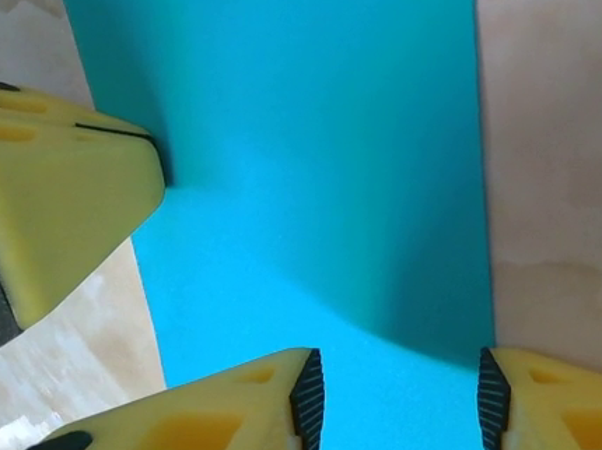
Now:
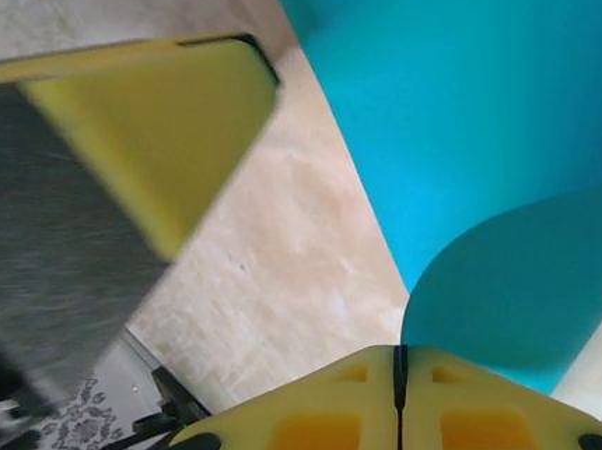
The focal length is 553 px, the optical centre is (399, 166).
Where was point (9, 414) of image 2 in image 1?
out of view
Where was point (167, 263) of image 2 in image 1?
moved
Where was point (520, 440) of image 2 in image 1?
on the gripper
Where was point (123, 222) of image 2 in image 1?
moved
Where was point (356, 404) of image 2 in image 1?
on the gripper
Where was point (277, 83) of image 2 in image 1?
moved
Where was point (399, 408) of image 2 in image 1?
on the gripper
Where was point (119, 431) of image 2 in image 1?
out of view
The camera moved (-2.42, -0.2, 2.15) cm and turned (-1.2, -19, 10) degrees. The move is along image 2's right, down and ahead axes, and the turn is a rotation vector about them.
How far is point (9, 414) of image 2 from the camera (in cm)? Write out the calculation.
In image 1: out of view, so can't triangulate
Depth by eye ~ 9.9 cm
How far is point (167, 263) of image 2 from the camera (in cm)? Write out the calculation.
In image 1: it moved, so can't triangulate
Depth by eye ~ 9.2 cm
